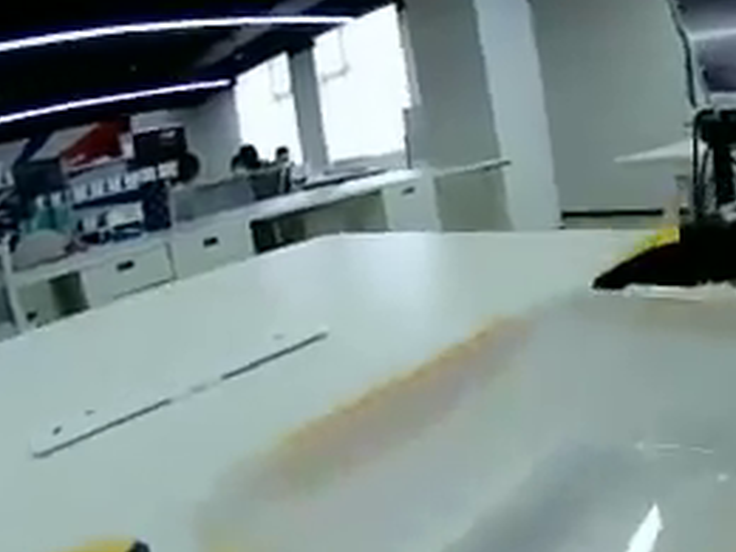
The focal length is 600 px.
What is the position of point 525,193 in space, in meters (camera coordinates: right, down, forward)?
(1.134, -0.602, 4.221)

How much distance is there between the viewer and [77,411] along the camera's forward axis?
464 millimetres

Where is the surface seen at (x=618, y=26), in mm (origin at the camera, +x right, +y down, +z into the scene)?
(1874, -1962, 4062)

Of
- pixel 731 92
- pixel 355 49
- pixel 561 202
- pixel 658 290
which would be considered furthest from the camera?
pixel 355 49

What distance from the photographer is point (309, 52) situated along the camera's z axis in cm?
571.4

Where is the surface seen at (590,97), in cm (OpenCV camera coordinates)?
(172.3, -143.2, 436.1)

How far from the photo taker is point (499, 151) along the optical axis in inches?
160.22

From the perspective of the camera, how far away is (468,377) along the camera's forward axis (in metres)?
0.222

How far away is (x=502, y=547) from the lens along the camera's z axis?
0.214m

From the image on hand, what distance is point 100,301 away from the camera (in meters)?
2.198

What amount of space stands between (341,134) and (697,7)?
5.218m

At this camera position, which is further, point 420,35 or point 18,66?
point 18,66

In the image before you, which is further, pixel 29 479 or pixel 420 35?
pixel 420 35

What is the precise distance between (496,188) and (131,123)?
419.6 cm

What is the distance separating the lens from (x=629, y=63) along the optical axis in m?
4.065

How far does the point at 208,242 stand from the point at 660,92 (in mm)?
3442

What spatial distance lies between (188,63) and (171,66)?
0.194 meters

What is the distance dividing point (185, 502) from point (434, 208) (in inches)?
119.18

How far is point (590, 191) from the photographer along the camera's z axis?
15.021 ft

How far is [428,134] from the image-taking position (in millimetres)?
4476

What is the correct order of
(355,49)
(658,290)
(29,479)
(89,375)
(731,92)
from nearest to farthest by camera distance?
(658,290) < (29,479) < (89,375) < (731,92) < (355,49)

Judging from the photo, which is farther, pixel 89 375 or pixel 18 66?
pixel 18 66

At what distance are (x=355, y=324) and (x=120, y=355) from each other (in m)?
0.275
